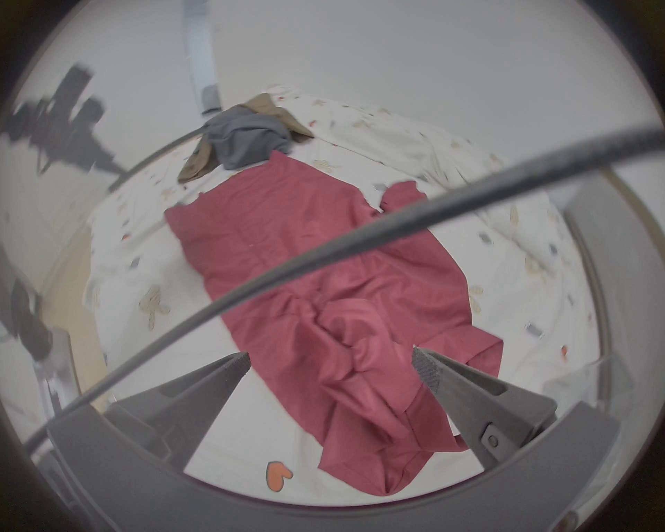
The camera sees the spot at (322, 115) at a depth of 26.4 in.
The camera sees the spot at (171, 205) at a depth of 14.9 in.
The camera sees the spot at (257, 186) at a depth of 15.7 in.
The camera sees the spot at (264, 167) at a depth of 17.7 in.
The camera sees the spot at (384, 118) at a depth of 26.1 in.
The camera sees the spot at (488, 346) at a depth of 6.7 in.
